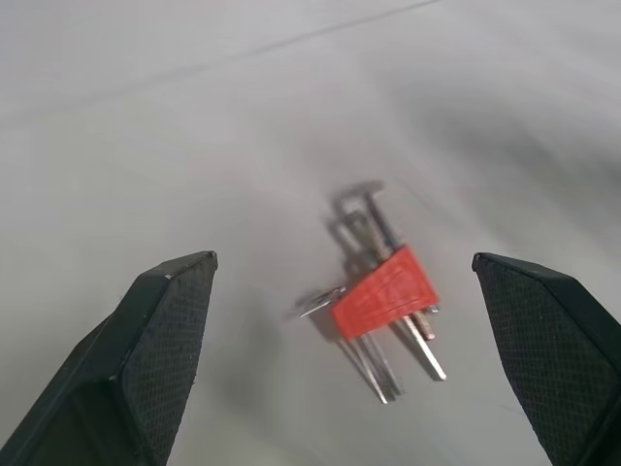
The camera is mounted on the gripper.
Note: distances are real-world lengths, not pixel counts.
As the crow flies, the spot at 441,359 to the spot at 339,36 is 225 mm.
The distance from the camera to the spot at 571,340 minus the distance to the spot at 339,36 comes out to -206 mm.
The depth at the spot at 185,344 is 79 mm.
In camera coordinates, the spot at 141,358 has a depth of 61 mm.
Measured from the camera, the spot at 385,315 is 164 mm away.
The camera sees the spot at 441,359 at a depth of 162 mm.
